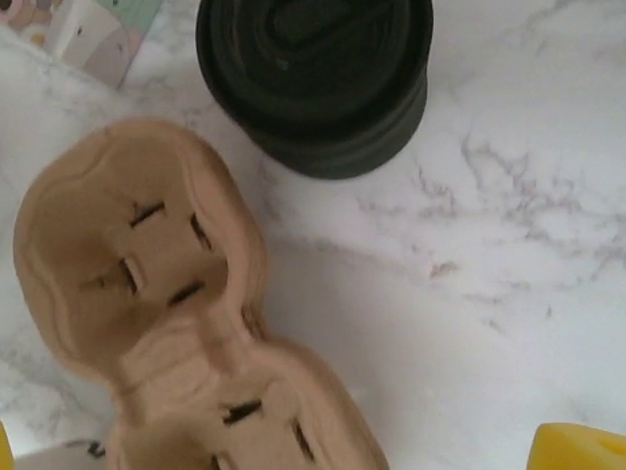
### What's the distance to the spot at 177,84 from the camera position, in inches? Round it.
12 inches

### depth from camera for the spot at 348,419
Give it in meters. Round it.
0.20 meters

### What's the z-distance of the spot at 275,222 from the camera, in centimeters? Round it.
28 centimeters

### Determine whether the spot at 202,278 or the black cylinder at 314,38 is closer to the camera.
the black cylinder at 314,38

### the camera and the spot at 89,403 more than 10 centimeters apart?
yep

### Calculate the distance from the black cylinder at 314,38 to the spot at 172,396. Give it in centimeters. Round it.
15 centimeters

